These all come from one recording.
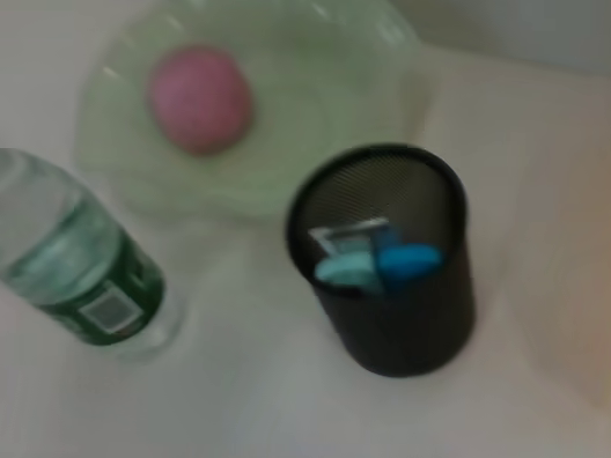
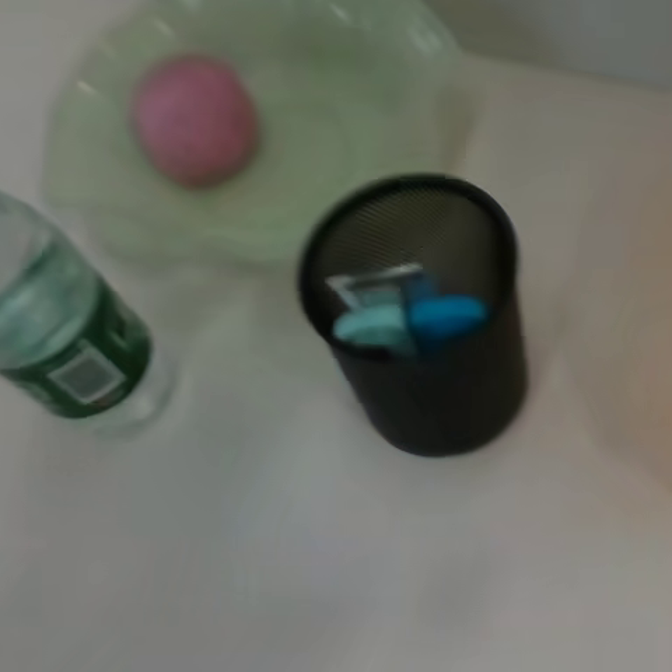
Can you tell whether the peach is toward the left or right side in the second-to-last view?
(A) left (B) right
(A)
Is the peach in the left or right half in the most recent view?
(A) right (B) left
(B)
